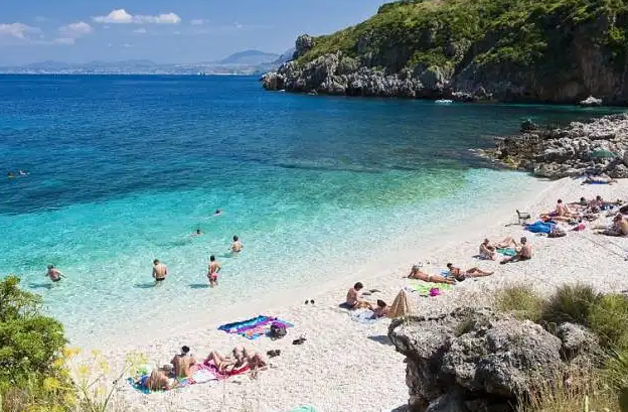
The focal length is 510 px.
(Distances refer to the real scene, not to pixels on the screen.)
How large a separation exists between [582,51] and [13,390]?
82.2m

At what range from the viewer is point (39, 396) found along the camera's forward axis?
5.93 meters

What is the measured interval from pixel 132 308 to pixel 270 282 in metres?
4.56

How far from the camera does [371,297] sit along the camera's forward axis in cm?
1606

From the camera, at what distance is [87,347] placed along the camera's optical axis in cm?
1319

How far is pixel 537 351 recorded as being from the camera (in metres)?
6.35

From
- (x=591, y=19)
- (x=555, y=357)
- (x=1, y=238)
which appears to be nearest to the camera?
(x=555, y=357)

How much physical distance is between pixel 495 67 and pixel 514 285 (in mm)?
77932

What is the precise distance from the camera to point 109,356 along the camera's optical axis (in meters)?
12.5

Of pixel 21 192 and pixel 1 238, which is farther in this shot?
pixel 21 192

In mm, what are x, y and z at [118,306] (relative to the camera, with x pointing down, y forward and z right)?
(3077, 15297, -5987)

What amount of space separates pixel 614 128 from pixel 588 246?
26195mm

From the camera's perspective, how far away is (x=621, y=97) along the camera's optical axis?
70522 millimetres

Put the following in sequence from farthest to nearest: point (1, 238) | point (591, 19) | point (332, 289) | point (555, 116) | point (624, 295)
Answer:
point (591, 19), point (555, 116), point (1, 238), point (332, 289), point (624, 295)

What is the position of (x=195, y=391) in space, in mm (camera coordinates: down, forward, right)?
(4081, 11034, -2608)

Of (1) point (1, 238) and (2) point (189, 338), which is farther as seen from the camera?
(1) point (1, 238)

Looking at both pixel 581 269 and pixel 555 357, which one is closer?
pixel 555 357

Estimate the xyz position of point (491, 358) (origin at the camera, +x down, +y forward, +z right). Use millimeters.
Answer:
(1875, 6327, 2183)

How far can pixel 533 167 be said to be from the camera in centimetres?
3452

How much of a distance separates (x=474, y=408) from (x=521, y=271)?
40.0 ft

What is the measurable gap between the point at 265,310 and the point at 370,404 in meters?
5.90

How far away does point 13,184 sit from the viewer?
98.9 feet

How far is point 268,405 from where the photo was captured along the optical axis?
410 inches
